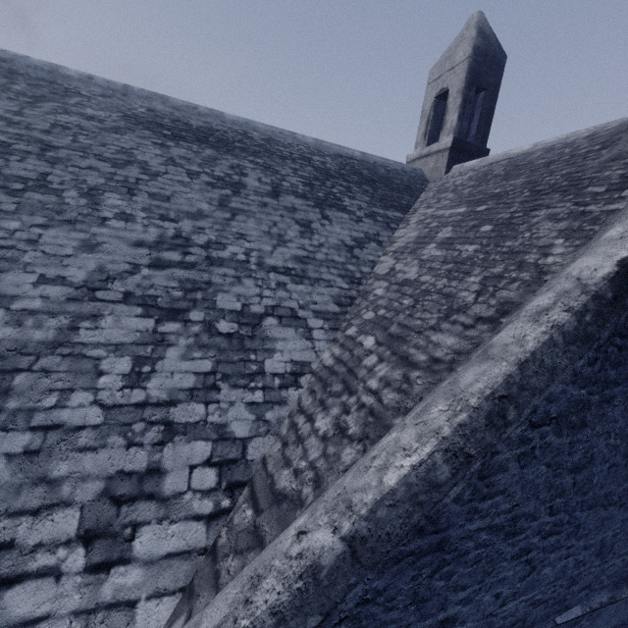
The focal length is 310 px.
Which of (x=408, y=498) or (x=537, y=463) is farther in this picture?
(x=537, y=463)

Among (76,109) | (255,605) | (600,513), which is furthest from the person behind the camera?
(76,109)

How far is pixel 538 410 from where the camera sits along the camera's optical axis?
233 centimetres

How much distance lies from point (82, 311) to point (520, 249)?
5108 millimetres

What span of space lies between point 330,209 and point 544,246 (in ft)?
12.5

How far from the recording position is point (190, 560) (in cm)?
272

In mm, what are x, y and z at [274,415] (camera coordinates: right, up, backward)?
(-462, -1180, -3648)

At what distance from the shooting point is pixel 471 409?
2193 mm

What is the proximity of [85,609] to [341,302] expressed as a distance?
164 inches

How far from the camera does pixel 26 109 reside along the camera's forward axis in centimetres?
520

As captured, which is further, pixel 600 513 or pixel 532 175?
pixel 532 175

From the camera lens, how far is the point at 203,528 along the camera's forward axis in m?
2.87

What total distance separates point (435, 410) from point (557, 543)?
6.97 feet

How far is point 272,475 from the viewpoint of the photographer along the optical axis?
308 centimetres

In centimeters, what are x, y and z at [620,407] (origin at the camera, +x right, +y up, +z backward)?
(276, -84, -283)

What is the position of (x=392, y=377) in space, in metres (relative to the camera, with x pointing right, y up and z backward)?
(0.81, -0.65, -3.21)

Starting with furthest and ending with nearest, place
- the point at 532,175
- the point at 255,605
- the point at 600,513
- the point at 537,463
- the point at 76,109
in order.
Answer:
the point at 76,109
the point at 532,175
the point at 600,513
the point at 537,463
the point at 255,605

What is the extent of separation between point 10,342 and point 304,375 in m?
3.11

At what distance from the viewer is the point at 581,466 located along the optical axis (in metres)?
2.80

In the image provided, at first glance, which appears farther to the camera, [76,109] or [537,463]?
[76,109]

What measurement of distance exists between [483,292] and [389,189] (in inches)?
196

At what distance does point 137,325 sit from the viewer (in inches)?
145

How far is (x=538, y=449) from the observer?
2.46 metres
